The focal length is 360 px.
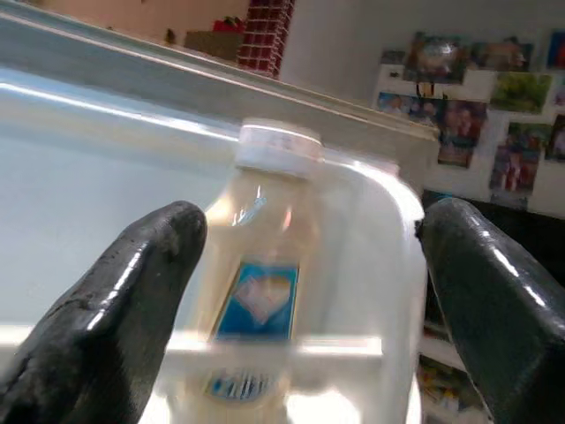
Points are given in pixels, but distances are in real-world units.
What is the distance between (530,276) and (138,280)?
72 millimetres

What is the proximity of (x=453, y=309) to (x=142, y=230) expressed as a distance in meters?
0.073

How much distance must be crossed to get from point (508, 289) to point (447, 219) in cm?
2.5

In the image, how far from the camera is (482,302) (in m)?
0.074

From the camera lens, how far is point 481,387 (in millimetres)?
74

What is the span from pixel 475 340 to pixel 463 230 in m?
0.024

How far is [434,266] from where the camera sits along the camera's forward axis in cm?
9.4

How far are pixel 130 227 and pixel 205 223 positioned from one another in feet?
0.086

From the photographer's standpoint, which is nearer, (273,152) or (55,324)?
(55,324)

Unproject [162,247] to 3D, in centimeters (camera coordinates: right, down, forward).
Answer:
(-2.5, 0.9, 7.6)

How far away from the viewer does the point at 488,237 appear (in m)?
0.077

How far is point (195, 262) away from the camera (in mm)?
96

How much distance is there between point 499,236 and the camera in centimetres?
7.7

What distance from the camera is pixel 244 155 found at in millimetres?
142

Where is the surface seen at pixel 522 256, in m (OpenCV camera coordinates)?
(0.047, 0.010, 0.071)

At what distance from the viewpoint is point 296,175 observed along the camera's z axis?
0.473 feet

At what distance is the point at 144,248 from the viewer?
2.79 inches

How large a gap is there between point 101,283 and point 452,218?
7.9 cm

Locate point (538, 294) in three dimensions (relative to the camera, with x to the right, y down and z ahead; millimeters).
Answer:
(45, 16, 63)
